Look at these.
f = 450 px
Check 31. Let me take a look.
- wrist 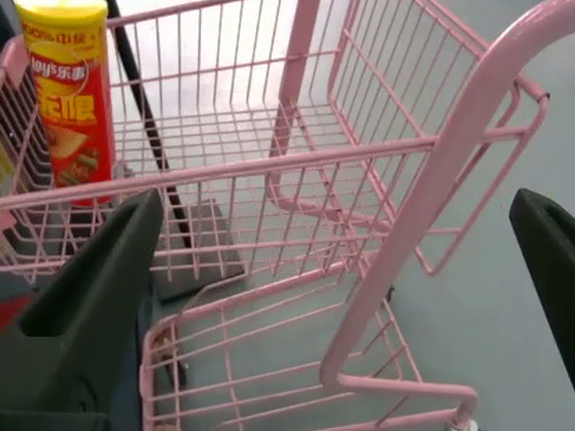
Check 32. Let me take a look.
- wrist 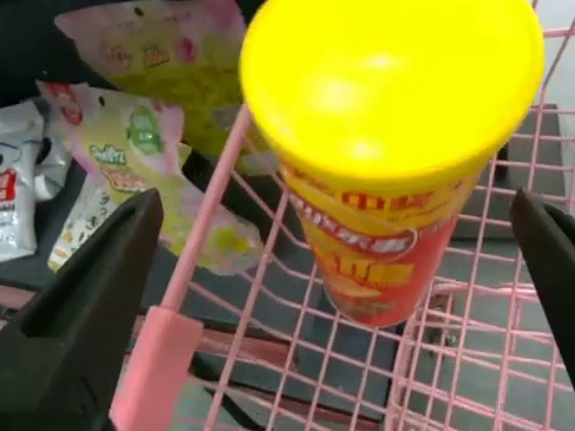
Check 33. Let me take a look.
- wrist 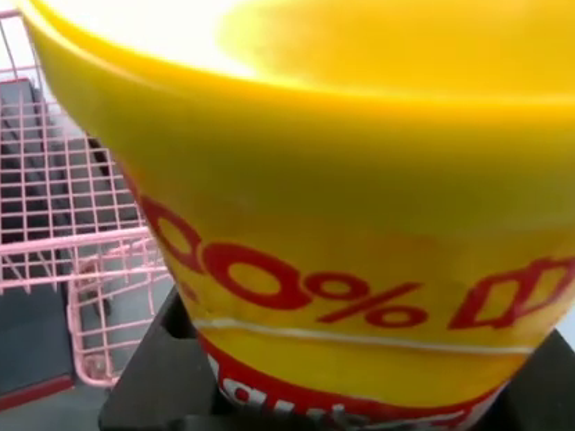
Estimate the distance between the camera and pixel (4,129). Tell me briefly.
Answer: About 618 millimeters.
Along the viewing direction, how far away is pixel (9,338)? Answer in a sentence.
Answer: The camera is 932 millimeters from pixel (9,338).
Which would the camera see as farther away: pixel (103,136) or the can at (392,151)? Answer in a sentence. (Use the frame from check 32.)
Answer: The more distant is pixel (103,136).
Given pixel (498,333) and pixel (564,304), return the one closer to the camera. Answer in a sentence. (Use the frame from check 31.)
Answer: That's pixel (564,304).
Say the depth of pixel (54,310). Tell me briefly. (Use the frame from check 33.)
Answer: Around 968 millimeters.
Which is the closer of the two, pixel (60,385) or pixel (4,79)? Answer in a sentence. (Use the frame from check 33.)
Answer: It's pixel (4,79).
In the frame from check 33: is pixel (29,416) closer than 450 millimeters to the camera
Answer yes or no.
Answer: No.
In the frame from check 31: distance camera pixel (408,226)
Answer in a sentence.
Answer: The camera is 373 millimeters from pixel (408,226).
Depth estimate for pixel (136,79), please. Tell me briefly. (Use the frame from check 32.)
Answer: Roughly 405 millimeters.
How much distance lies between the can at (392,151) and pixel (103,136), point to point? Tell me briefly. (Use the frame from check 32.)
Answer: Just about 314 millimeters.
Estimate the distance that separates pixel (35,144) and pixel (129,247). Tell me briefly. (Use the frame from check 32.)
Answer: Around 596 millimeters.
